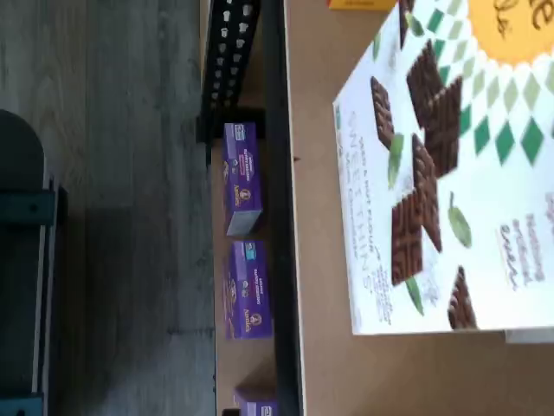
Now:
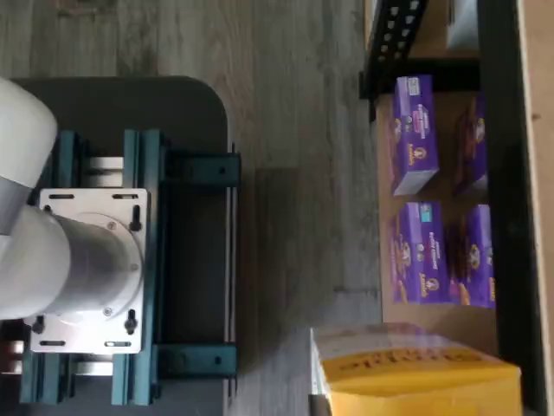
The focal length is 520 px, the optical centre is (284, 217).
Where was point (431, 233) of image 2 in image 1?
[255, 270]
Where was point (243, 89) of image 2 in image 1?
[74, 126]
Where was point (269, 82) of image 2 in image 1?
[103, 121]
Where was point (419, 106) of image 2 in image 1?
[244, 150]
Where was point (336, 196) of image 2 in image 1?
[172, 236]
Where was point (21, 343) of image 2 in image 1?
out of view
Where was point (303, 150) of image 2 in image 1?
[138, 190]
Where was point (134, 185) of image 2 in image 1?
out of view
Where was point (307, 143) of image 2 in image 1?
[143, 183]
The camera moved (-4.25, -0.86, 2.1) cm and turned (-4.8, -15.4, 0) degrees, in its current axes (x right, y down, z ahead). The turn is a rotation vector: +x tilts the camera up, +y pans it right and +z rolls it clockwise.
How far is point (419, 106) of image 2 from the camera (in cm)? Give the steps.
Same point in image 1: (244, 150)
Lens distortion: small
Corrected for the turn = (244, 150) rotated by (4.8, 15.4, 0) degrees = (386, 103)
Shift in x = 386 - 419 = -33 px
Pixels from centre = 386 - 284 = 102 px
Depth = (focal length * move right - pixels from centre * move ahead) / shift = (520 * (-4.25) - 102 * 2.1) / (-33) = (-2210 - 214.2) / (-33) = -2424.2 / (-33) = 73.5 cm
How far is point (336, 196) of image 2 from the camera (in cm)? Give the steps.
Same point in image 1: (172, 236)
Lens distortion: small
Corrected for the turn = (172, 236) rotated by (4.8, 15.4, 0) degrees = (314, 192)
Shift in x = 314 - 336 = -22 px
Pixels from centre = 314 - 284 = 30 px
Depth = (focal length * move right - pixels from centre * move ahead) / shift = (520 * (-4.25) - 30 * 2.1) / (-22) = (-2210 - 63) / (-22) = -2273 / (-22) = 103.3 cm
